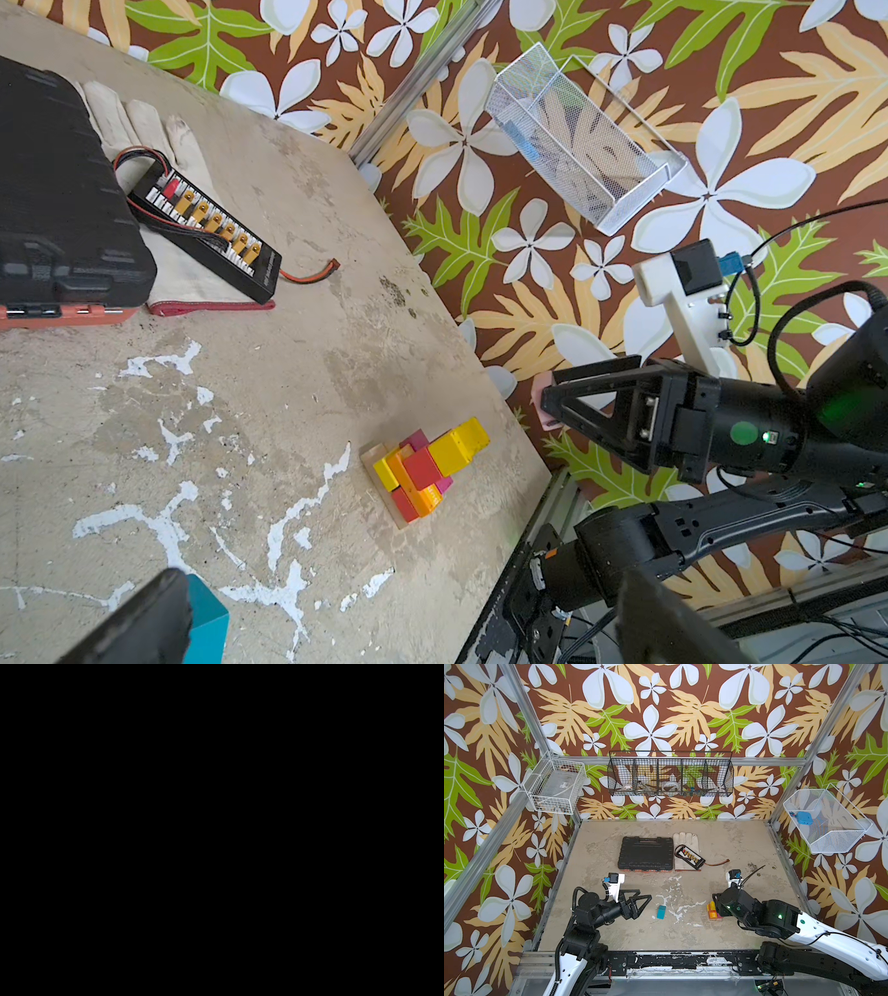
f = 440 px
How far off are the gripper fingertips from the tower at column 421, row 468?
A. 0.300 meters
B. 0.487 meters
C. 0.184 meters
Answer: A.
